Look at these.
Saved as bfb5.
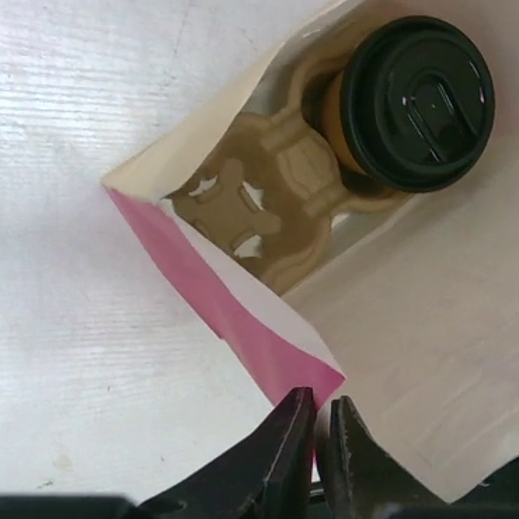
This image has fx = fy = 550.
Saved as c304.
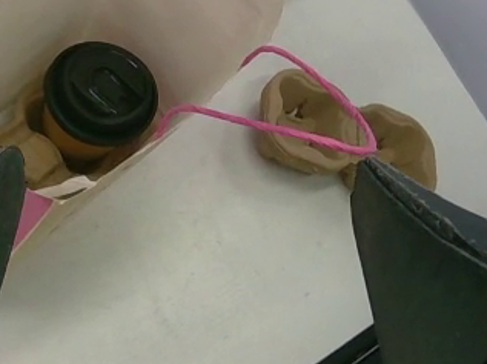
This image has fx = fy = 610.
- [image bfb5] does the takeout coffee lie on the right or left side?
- right
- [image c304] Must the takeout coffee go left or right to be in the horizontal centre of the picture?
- right
